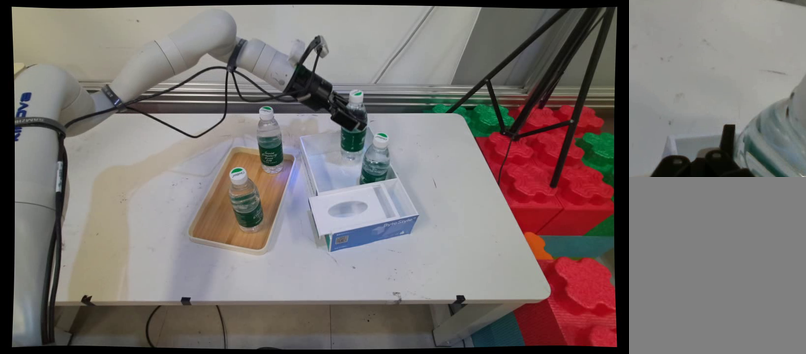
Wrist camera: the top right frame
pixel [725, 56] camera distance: 0.435 meters
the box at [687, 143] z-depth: 0.257 meters
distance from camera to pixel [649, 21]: 0.441 meters
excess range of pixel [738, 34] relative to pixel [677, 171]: 0.341 meters
